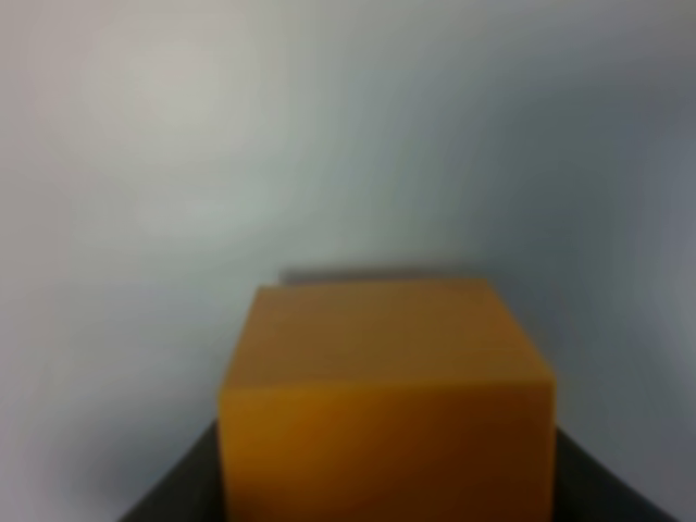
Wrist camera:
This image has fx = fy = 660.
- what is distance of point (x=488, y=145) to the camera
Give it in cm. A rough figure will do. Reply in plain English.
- From the lens, point (x=488, y=145) is about 12 centimetres away.
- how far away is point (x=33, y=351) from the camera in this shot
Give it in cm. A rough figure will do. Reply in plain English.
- The distance from the camera to point (x=33, y=351) is 13 centimetres.
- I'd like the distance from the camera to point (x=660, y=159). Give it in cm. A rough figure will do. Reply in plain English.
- In this image, the depth of point (x=660, y=159) is roughly 13 centimetres.
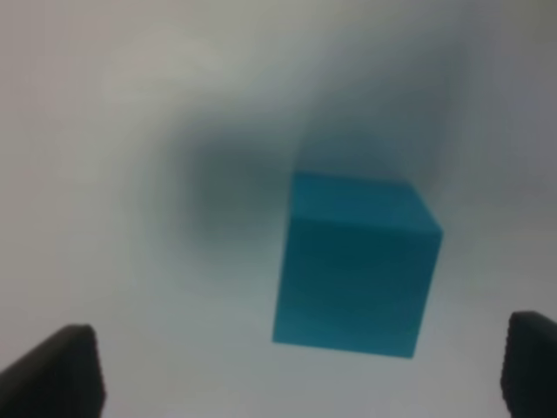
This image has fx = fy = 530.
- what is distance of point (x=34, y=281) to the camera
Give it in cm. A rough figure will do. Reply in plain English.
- From the lens, point (x=34, y=281) is about 18 centimetres away.
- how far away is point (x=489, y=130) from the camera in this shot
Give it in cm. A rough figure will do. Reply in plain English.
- The distance from the camera to point (x=489, y=130) is 16 centimetres.
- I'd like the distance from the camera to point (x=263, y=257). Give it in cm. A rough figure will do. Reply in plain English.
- In this image, the depth of point (x=263, y=257) is roughly 18 centimetres.
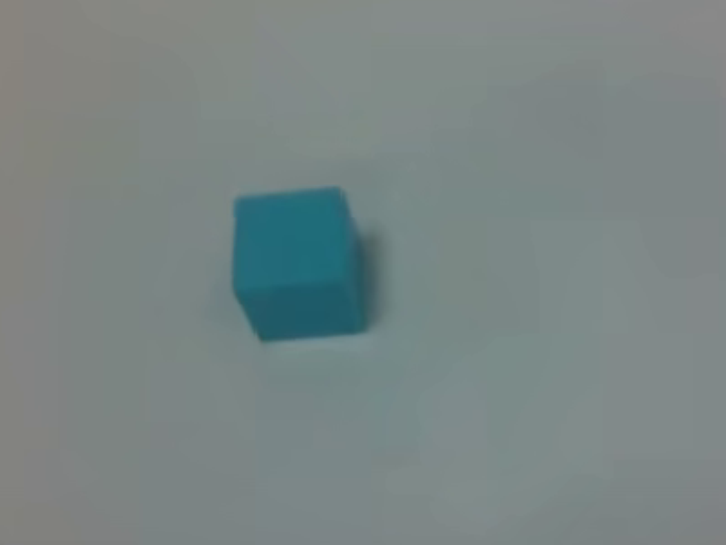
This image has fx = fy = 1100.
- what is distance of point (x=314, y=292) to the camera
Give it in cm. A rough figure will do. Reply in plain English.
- From the lens, point (x=314, y=292) is about 37 centimetres away.
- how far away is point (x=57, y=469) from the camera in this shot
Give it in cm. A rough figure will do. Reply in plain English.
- The distance from the camera to point (x=57, y=469) is 38 centimetres.
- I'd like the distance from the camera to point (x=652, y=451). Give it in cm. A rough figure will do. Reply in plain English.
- In this image, the depth of point (x=652, y=451) is roughly 36 centimetres.
